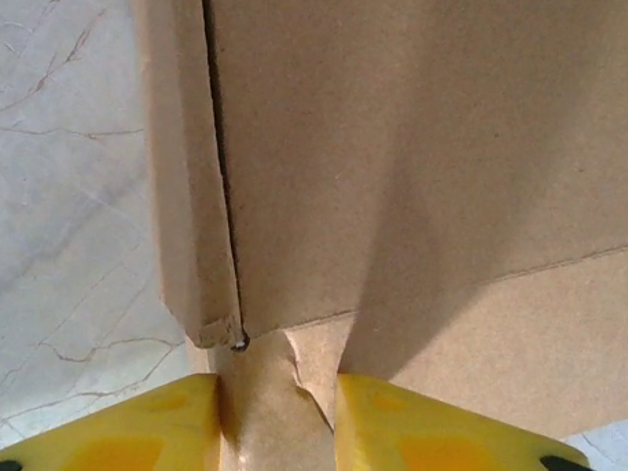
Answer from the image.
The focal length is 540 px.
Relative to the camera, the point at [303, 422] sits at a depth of 9 cm.
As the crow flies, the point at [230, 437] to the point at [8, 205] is 6 cm.
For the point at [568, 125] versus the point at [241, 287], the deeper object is the point at [568, 125].
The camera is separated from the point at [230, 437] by 9 cm.
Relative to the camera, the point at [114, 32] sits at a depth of 11 cm.
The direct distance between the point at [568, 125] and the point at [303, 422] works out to 7 cm.
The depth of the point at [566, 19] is 10 cm.
